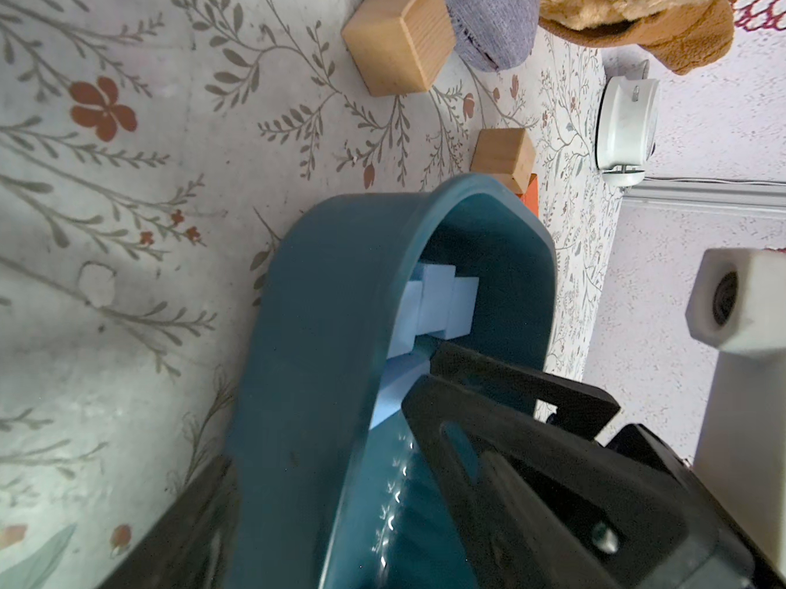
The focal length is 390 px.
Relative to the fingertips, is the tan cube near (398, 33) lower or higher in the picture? The tan cube near (398, 33) is higher in the picture.
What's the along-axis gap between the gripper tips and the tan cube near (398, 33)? Along the gripper's pointing direction, the tan cube near (398, 33) lies ahead of the fingertips by 0.097m.
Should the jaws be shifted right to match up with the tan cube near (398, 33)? Yes
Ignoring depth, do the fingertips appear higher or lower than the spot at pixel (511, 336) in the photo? In the photo, the fingertips appear lower than the spot at pixel (511, 336).
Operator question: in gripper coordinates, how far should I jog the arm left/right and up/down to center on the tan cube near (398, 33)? Aligning the claw with the tan cube near (398, 33) in the gripper frame takes 0.012m right and 0.091m up.
